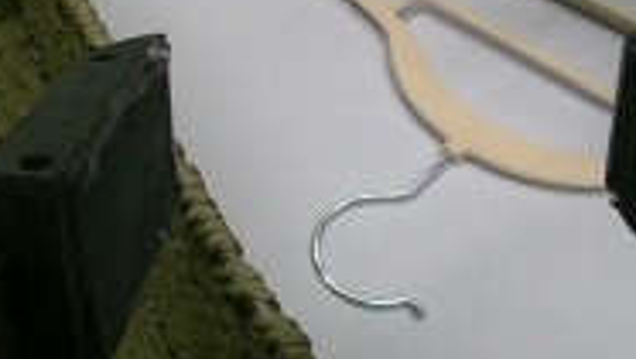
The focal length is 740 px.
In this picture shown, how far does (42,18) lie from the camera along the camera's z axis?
251mm

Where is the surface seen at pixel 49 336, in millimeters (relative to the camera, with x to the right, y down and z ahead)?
(-28, 16, 80)

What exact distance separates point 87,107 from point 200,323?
0.323 feet

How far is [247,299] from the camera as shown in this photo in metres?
0.13

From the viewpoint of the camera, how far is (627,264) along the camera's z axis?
0.910 ft

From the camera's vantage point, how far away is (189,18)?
35.9cm

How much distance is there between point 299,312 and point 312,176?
0.06m

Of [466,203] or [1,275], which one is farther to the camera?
[466,203]

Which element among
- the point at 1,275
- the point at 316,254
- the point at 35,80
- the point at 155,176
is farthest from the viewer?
the point at 35,80

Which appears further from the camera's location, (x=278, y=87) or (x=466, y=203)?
(x=278, y=87)

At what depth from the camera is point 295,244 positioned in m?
0.28

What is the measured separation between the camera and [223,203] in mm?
291

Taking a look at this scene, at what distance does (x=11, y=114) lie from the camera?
0.32 m

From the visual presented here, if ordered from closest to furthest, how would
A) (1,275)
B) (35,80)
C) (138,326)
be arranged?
(1,275), (138,326), (35,80)

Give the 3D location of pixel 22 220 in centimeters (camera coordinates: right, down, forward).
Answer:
(-2.9, 0.4, 7.5)

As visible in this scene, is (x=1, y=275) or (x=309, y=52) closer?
(x=1, y=275)

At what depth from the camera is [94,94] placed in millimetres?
89

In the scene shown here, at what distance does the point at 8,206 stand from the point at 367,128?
0.25 m

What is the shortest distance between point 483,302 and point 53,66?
0.18 metres

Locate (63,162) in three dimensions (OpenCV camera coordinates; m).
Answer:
(-0.025, -0.002, 0.075)

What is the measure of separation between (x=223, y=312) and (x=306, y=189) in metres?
0.15

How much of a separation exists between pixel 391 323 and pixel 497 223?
0.197 ft

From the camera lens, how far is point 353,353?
0.26m
